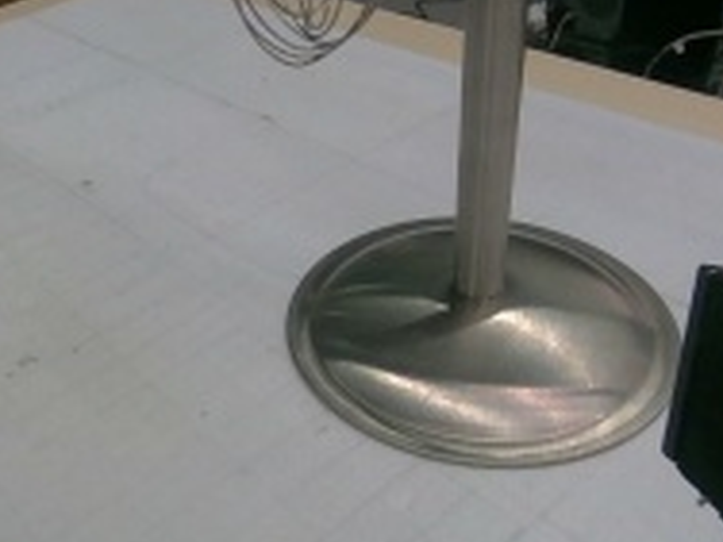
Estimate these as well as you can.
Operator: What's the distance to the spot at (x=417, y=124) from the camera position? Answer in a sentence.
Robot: The spot at (x=417, y=124) has a depth from the camera of 491 millimeters.
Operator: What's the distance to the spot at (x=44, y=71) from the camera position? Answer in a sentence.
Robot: The spot at (x=44, y=71) has a depth from the camera of 573 millimeters.
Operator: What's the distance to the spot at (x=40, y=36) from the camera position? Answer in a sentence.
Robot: The spot at (x=40, y=36) has a depth from the camera of 628 millimeters.
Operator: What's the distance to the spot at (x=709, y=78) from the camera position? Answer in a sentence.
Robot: The spot at (x=709, y=78) has a depth from the camera of 1895 millimeters.
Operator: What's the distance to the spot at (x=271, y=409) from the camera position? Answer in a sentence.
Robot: The spot at (x=271, y=409) has a depth from the camera of 312 millimeters.
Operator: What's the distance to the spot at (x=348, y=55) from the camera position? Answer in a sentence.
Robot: The spot at (x=348, y=55) has a depth from the camera of 574 millimeters.
